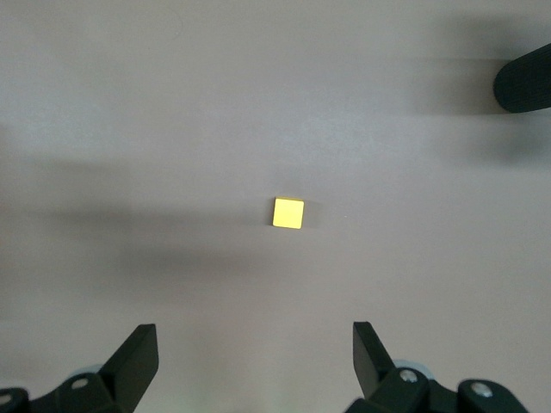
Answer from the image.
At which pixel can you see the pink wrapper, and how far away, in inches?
Pink wrapper not visible.
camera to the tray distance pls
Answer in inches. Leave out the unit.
Not in frame.
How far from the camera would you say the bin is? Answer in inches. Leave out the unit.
No bin visible.
Any small bright yellow cube in view? Answer yes or no.
Yes.
